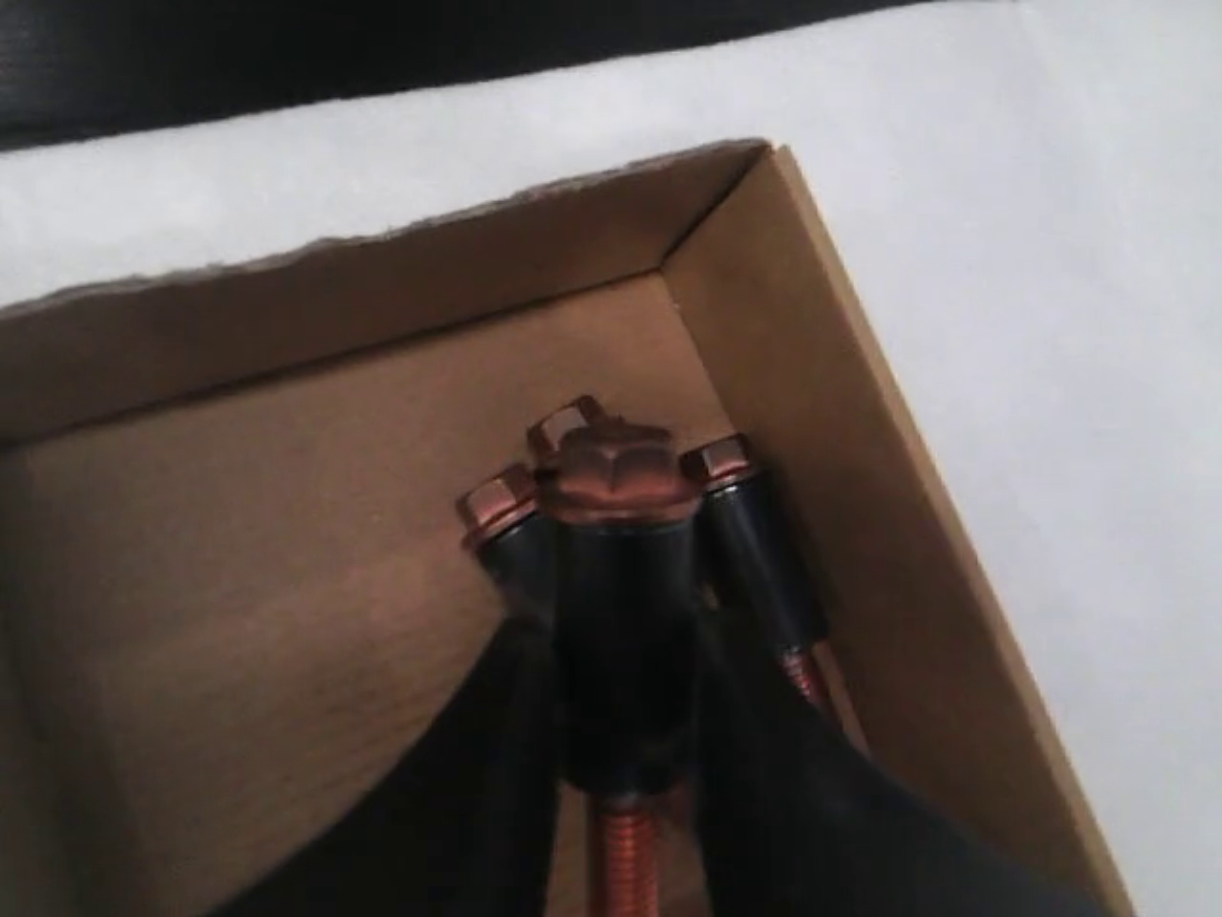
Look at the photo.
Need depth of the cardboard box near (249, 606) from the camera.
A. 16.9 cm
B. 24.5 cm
A
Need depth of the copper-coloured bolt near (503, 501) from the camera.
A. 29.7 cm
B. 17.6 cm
B
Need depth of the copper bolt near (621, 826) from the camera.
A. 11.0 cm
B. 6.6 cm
A
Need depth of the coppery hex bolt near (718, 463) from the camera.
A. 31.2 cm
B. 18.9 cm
B
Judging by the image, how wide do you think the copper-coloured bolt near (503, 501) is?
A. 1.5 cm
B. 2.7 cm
A
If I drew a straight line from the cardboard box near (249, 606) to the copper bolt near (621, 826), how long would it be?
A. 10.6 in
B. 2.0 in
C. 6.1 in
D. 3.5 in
D
